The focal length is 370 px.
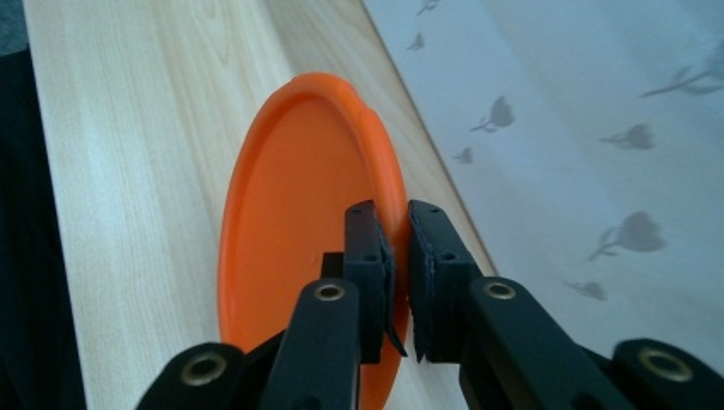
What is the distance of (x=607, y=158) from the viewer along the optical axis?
171 millimetres

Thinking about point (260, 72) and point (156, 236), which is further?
point (260, 72)

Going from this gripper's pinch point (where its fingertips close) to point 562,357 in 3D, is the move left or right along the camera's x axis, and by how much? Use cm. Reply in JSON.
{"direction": "right", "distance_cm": 2.0}

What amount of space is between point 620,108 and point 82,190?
30.4 cm

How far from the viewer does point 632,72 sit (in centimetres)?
15.2

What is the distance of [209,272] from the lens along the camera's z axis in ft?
0.769

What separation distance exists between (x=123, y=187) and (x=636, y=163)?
28.8 centimetres

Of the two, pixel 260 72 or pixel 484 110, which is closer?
pixel 484 110

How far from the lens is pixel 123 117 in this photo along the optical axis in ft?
0.855

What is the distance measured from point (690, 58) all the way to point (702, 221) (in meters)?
0.062

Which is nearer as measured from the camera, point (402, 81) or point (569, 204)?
point (569, 204)

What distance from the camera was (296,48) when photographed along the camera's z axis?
313mm

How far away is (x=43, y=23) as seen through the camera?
27.5cm

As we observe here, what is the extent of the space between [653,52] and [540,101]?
5.6 centimetres

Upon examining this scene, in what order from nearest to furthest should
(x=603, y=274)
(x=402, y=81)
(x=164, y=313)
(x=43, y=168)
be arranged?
(x=603, y=274) → (x=164, y=313) → (x=43, y=168) → (x=402, y=81)

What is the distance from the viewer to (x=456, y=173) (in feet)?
0.911

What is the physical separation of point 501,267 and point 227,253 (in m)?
0.183

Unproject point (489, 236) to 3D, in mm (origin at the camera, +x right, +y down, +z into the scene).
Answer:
(91, 23, 263)

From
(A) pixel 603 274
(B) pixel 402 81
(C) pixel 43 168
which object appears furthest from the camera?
(B) pixel 402 81

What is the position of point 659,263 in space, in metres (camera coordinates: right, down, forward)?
(0.132, 0.026, 0.163)

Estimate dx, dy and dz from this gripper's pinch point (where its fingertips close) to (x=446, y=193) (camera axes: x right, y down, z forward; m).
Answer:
(0.057, -0.015, 0.177)

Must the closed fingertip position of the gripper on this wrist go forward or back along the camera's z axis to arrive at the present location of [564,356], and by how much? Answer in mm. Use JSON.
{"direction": "back", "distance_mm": 59}

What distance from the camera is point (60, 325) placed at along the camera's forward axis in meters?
0.217

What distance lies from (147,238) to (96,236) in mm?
29

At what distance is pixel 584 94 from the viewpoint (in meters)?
0.172

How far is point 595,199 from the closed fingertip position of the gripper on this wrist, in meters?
0.128

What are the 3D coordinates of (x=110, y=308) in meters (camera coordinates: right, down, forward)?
(-0.148, 0.061, 0.217)
